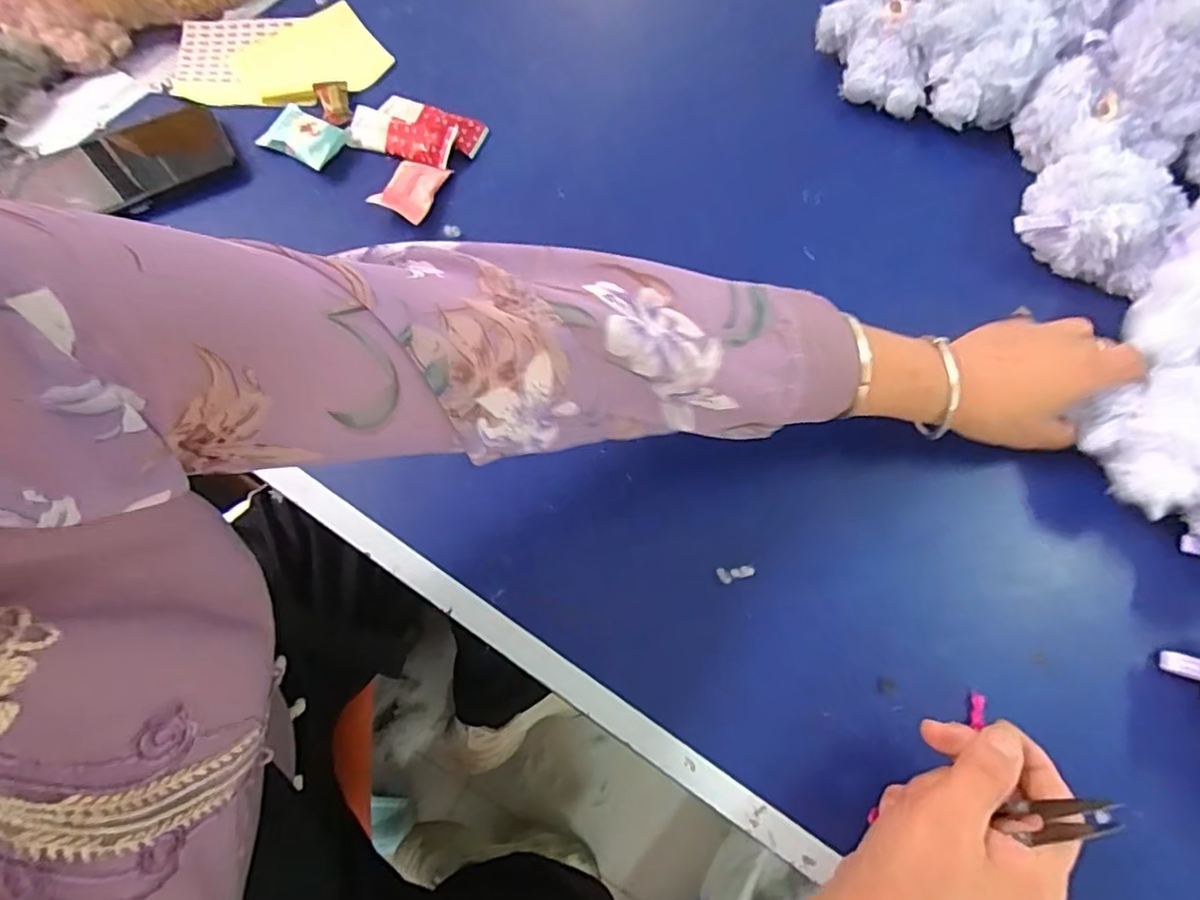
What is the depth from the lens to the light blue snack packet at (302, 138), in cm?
49.7
